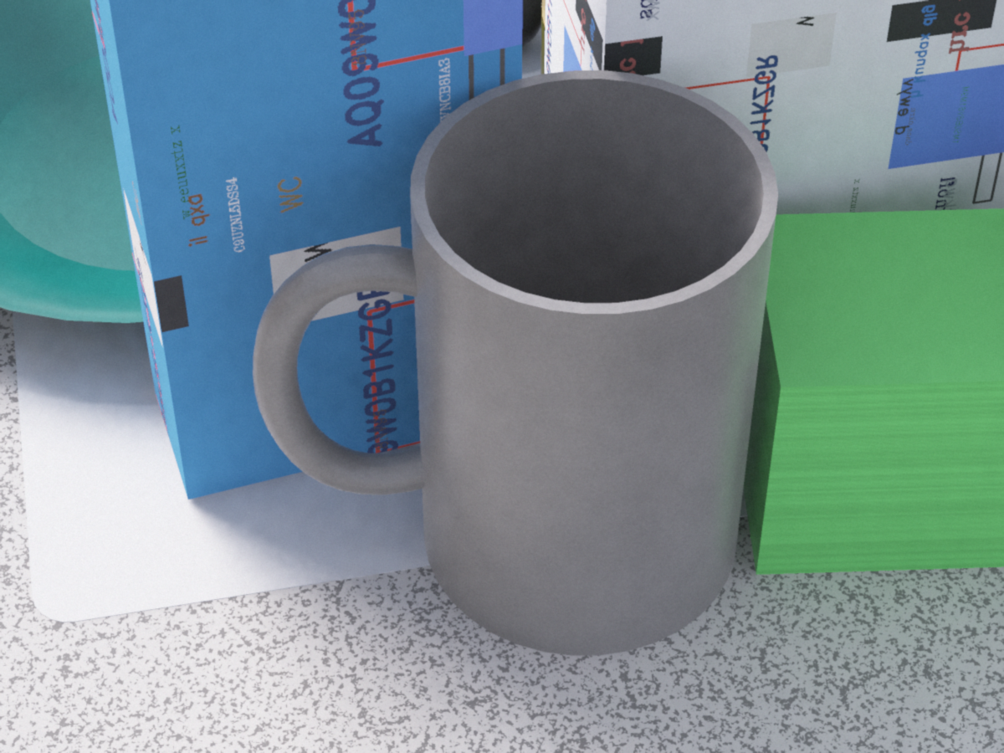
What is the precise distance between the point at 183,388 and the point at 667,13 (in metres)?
0.143

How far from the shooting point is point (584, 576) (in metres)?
0.496

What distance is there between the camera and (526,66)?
669mm

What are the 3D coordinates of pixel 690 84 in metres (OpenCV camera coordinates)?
(0.043, -0.066, 0.500)

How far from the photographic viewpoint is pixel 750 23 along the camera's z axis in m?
0.491

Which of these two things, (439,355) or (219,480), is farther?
(219,480)

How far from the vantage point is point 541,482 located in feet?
1.557

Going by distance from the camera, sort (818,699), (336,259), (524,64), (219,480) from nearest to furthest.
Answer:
(336,259), (818,699), (219,480), (524,64)

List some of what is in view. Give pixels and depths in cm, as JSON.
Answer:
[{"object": "mug", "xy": [561, 400], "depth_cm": 45.5}]

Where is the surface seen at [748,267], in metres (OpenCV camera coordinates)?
(0.050, -0.022, 0.448)

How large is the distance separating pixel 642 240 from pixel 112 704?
0.163m

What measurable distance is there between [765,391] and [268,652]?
0.131 m

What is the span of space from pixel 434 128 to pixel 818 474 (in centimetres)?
11.8

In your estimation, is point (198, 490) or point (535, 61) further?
point (535, 61)

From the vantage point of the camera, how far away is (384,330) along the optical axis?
0.529 m

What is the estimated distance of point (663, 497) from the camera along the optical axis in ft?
1.579

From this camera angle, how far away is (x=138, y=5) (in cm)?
44.2

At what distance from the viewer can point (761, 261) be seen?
45.4 cm
